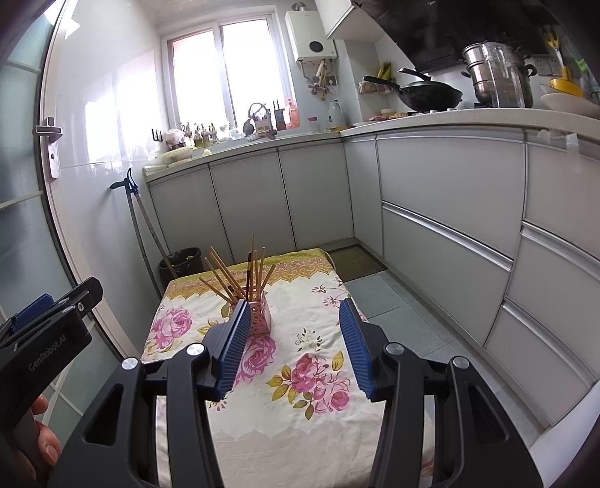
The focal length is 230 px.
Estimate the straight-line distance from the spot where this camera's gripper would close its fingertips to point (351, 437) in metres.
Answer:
0.298

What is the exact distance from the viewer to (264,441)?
27.6 cm

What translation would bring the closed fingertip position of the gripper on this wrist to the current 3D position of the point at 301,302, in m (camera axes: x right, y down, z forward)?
(0.015, 0.112, 0.498)

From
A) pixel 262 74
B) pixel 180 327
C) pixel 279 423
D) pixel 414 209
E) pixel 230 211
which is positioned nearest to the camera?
pixel 279 423

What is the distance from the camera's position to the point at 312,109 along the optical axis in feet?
5.469

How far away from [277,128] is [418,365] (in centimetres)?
191.8

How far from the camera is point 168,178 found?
3.842ft

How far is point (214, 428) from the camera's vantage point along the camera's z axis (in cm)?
30.0

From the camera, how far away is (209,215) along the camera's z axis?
1.307m

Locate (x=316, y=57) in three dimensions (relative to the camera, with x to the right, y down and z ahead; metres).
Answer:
(0.169, -1.540, 1.399)

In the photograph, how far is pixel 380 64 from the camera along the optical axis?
1.309 metres

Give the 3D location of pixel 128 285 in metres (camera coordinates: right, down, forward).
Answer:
(-0.722, 0.158, 0.797)

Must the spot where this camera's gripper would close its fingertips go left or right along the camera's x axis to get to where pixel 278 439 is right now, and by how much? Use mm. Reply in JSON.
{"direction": "left", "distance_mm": 30}

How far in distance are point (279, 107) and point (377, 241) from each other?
4.405 ft

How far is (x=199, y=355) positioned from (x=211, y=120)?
6.830 ft

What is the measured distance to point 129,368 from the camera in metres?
0.061

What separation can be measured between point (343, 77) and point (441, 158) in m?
1.408

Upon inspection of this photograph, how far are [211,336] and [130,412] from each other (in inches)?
2.04

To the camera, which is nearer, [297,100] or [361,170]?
[361,170]

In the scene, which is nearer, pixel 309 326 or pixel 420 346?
pixel 309 326

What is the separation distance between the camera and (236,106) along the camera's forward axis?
5.512 feet

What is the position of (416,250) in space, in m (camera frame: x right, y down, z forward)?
(0.504, 0.009, 0.878)

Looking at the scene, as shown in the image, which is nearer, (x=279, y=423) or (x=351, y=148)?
(x=279, y=423)

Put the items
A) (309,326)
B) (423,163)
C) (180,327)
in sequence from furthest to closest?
(423,163) > (180,327) > (309,326)

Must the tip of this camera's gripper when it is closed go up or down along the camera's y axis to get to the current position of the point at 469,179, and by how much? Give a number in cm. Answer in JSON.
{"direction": "up", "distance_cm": 23.2}

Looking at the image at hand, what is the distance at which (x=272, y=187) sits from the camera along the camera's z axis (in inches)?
52.17

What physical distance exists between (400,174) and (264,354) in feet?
2.711
